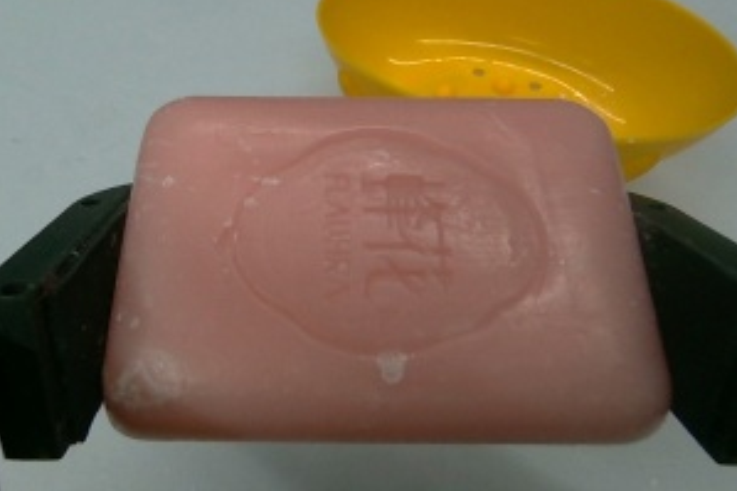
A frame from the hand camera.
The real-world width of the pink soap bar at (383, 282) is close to 49 mm.
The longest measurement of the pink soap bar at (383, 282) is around 73 mm.
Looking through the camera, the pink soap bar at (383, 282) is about 71 mm away.
